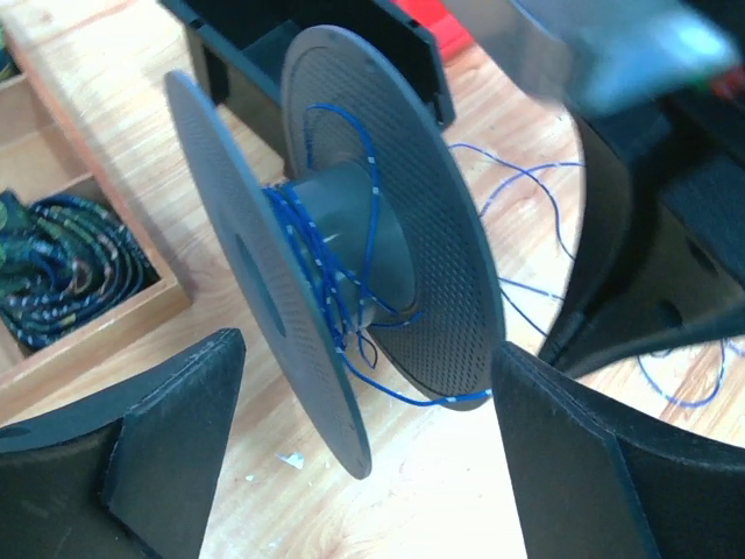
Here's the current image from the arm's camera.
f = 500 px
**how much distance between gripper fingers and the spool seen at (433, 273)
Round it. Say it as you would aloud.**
Seven centimetres.

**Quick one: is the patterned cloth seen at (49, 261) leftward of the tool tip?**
Yes.

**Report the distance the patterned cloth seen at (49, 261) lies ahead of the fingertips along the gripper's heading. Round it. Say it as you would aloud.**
Ten centimetres.

